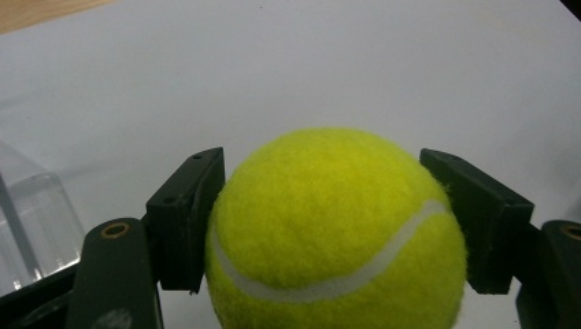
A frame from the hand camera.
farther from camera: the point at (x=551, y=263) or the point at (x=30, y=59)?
the point at (x=30, y=59)

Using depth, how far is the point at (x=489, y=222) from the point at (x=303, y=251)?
0.051 m

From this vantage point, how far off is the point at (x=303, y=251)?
0.061 m

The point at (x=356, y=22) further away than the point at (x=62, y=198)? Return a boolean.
true

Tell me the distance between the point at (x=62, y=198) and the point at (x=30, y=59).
0.106 m

